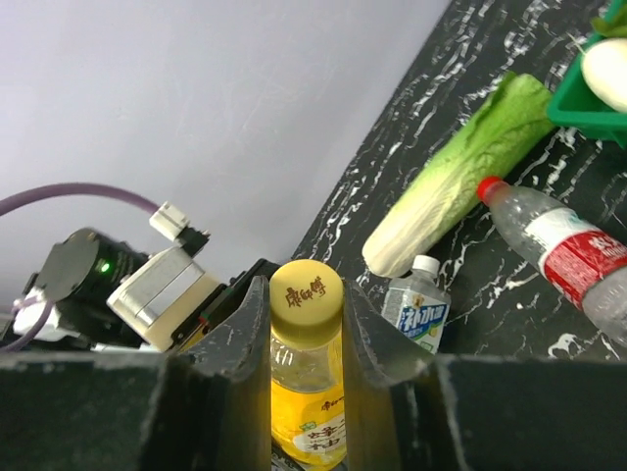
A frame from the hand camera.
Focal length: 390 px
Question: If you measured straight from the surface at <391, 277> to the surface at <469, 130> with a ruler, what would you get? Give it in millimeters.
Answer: ~211 mm.

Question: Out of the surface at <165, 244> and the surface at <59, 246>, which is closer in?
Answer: The surface at <59, 246>.

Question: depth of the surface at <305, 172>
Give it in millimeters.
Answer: ~813 mm.

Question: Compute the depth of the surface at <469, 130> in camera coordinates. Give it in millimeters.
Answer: ~448 mm.

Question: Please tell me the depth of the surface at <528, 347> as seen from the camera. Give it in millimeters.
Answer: ~376 mm.

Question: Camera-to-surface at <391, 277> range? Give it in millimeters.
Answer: ~527 mm.

